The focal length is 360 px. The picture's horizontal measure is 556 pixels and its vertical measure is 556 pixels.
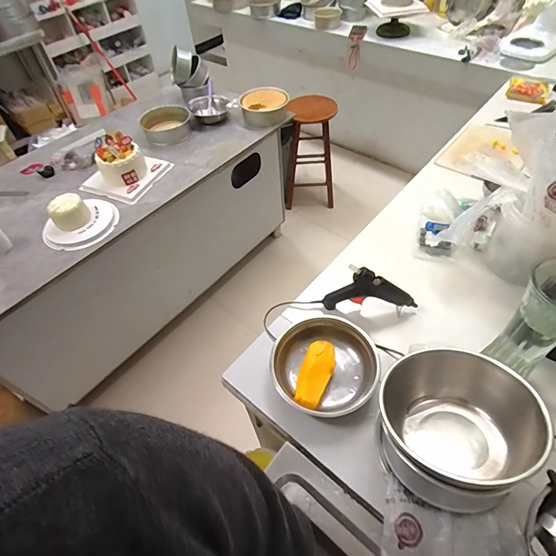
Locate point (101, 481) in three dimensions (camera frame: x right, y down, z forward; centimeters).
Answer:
(-7.7, 8.9, 15.8)

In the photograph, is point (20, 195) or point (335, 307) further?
point (20, 195)

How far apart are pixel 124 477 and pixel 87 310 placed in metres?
1.43

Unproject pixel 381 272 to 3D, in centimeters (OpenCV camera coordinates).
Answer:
(27.2, -1.5, 94.6)

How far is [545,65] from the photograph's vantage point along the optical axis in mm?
1667

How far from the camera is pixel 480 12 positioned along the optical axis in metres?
1.92

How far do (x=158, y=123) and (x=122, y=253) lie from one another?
2.084 ft

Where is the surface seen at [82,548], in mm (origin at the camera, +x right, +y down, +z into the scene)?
(-78, 108, 145)

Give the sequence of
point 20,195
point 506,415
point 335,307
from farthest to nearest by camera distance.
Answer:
point 20,195, point 335,307, point 506,415

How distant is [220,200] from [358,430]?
4.001 ft

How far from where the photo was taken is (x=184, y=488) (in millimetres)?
181

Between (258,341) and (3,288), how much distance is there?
784mm

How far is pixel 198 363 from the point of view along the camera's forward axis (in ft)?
6.32

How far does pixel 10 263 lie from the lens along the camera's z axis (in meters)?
1.14

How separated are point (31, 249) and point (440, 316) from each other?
122.3 cm

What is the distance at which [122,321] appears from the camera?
1.54 meters

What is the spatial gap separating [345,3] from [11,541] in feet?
9.32

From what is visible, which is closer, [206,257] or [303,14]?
[206,257]

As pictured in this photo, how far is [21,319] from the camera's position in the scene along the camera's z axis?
4.289ft

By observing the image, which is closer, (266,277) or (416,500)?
(416,500)

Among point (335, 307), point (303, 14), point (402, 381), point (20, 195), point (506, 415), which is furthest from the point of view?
point (303, 14)

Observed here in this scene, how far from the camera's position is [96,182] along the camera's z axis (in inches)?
52.67

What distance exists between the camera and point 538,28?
1775mm
